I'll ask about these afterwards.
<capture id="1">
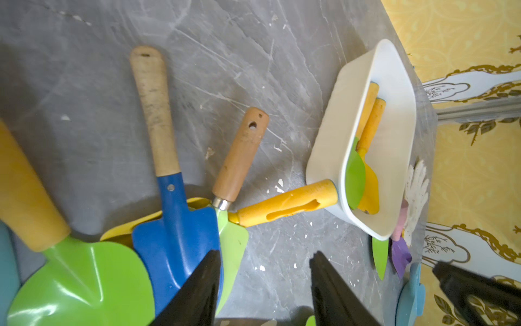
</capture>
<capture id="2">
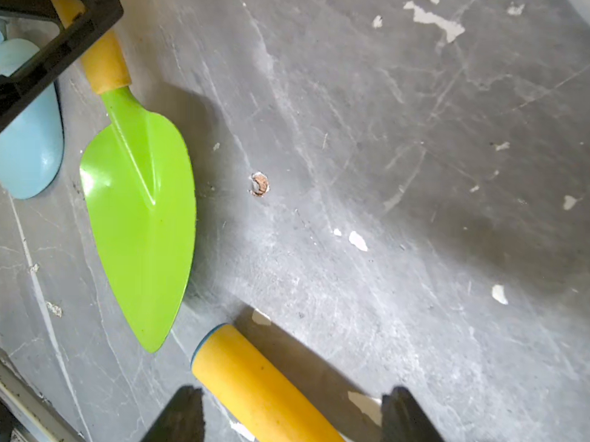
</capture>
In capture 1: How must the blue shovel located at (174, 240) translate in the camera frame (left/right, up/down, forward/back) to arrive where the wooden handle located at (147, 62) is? left by 1.2cm; up by 12.6cm; back by 1.7cm
